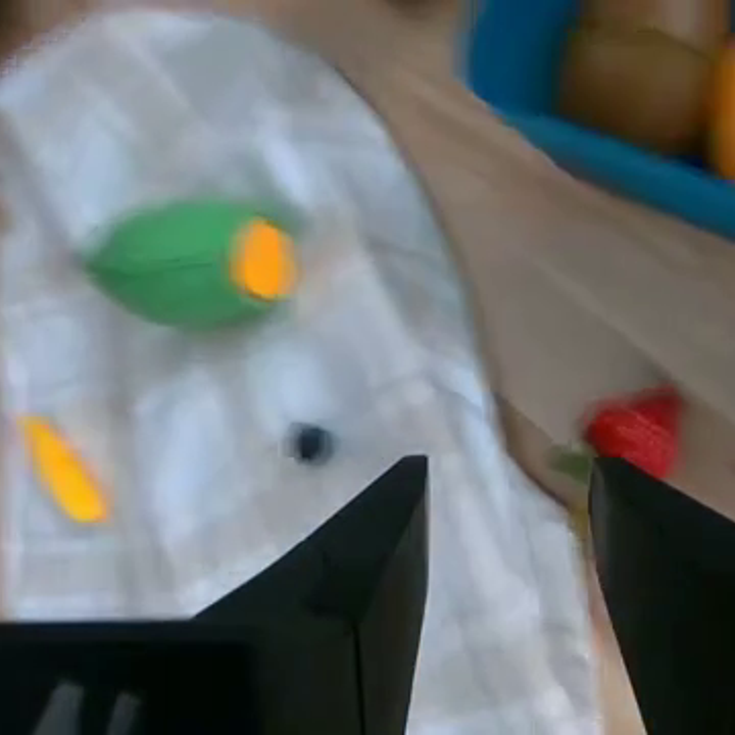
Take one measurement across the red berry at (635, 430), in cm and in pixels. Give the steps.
Actual size ≈ 2.8 cm
Edge pixels: (587, 427), (678, 434)
Size in pixels = √((678 - 587)² + (434 - 427)²) = 91 px
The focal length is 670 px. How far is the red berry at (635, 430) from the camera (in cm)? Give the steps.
Distance = focal length · actual size / size in pixels = 670 · 2.8 / 91 = 20.6 cm
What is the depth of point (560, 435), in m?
0.236
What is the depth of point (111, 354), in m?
0.307
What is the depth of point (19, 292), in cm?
32.4
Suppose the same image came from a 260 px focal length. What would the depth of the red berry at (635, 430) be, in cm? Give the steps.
Distance = focal length · actual size / size in pixels = 260 · 2.8 / 91 = 8.0 cm
